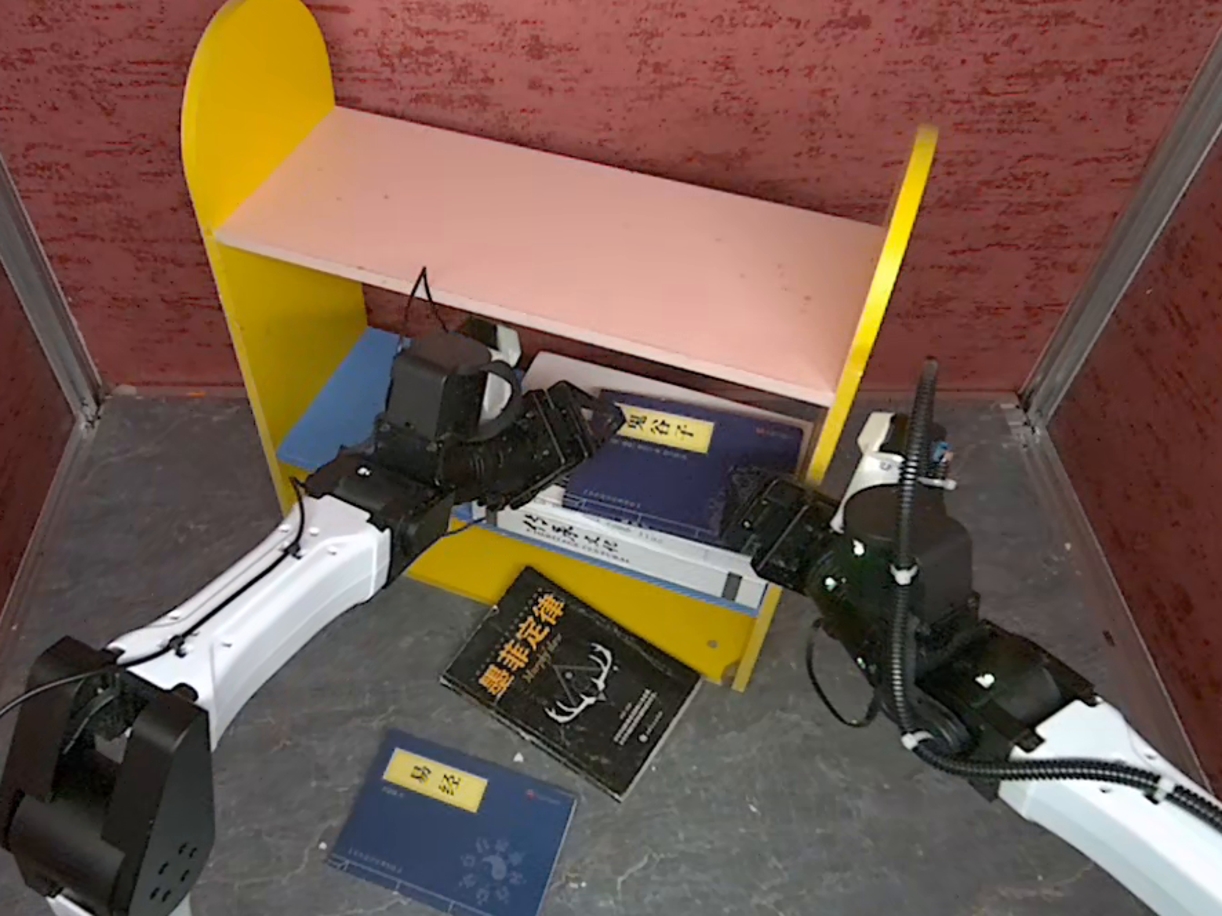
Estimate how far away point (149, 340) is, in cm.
122.7
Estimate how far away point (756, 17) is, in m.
0.912
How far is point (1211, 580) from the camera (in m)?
0.975
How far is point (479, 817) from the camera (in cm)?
89.5
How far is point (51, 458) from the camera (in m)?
1.227
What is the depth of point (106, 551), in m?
1.102
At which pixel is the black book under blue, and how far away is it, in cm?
(599, 690), 96.4 cm
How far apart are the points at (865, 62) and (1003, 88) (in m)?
0.147
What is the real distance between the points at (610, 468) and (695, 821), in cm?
32.8
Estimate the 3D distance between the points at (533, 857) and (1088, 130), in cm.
90.0
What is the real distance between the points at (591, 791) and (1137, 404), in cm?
75.2
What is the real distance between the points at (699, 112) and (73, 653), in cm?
78.1
